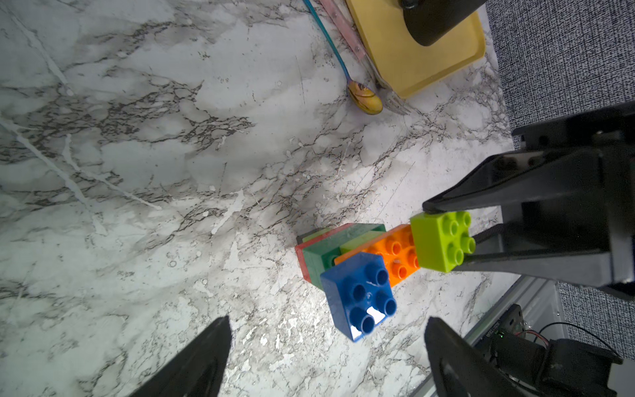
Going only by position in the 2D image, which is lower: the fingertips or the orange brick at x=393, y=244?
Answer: In the 2D image, the fingertips appear lower than the orange brick at x=393, y=244.
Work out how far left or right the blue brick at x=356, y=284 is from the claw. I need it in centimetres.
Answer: From here, 1.6 cm to the right.
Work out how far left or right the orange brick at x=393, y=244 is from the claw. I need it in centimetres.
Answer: From here, 4.5 cm to the right.
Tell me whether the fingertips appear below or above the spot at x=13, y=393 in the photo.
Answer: In the photo, the fingertips are above the spot at x=13, y=393.
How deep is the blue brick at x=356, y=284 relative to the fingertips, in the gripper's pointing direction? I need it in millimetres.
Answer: About 19 mm, forward only.
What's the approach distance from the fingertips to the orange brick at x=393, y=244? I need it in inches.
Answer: I'd say 2.1 in.
